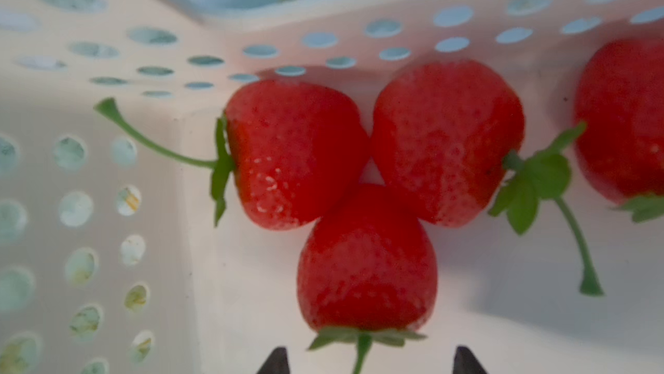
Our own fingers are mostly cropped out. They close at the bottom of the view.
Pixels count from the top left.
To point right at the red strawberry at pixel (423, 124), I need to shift 0.7 inches to the right and 2.1 inches up.
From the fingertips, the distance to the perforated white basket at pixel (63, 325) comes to 3.6 inches.
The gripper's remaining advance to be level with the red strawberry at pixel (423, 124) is 1.2 inches.
